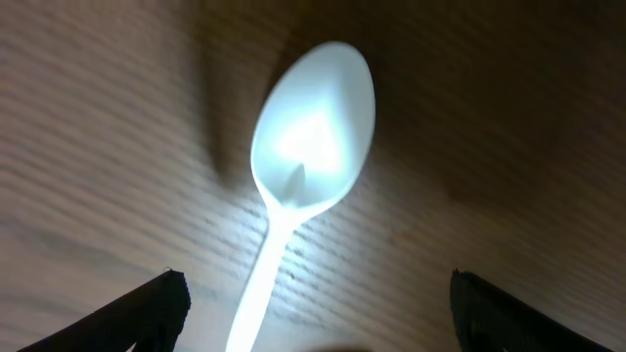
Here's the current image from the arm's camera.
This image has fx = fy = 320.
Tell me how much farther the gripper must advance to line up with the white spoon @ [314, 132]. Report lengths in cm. Still 3.4 centimeters.
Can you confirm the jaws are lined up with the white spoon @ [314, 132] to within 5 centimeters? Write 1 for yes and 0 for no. 1
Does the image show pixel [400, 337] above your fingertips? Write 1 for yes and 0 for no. 0.
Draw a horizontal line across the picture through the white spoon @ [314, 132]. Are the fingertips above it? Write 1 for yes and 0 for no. 0.
